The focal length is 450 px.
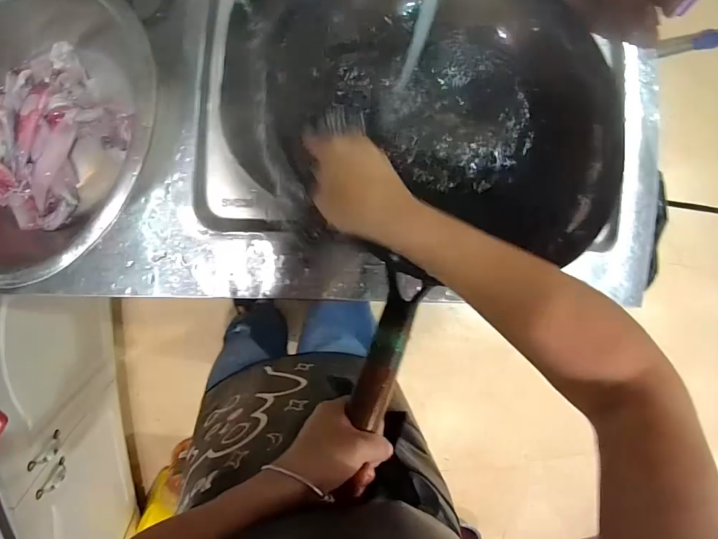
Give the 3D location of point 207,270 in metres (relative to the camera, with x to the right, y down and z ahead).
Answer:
(-0.148, -0.001, 0.416)

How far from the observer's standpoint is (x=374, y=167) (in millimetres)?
304

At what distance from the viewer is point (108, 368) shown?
94.4 cm

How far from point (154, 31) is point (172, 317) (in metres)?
0.873

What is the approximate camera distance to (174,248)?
406 millimetres

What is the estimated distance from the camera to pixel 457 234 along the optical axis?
0.278 meters

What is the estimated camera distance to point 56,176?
353 millimetres

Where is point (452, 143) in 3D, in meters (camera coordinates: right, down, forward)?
(0.107, -0.145, 0.487)

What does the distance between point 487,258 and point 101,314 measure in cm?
96.9

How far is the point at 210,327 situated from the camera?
1117 millimetres

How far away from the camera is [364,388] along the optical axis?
0.353 m

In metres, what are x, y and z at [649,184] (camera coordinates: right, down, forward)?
(0.389, -0.120, 0.494)

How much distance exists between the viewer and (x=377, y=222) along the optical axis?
0.292 meters

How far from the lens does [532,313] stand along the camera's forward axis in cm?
25.5
